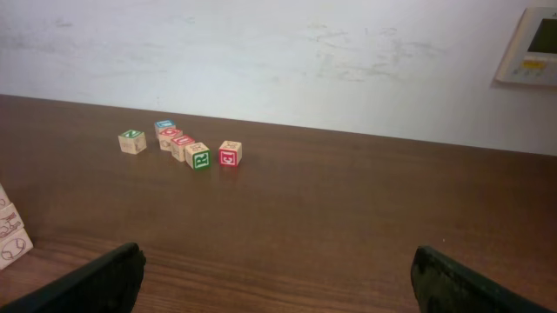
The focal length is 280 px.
The depth at the surface at [385, 222] is 371mm.
The surface at [385, 222] and the surface at [526, 23] are 424mm apart.
The distance from the camera to the surface at [401, 181] comes out to 462mm.
The surface at [526, 23] is at a depth of 468mm.
The actual distance between the surface at [250, 83] and the surface at [313, 51] is close to 145mm.
The segment joining the surface at [237, 42] and the surface at [487, 122] has a length of 532mm.
The picture puts the surface at [487, 122] at a depth of 570mm.
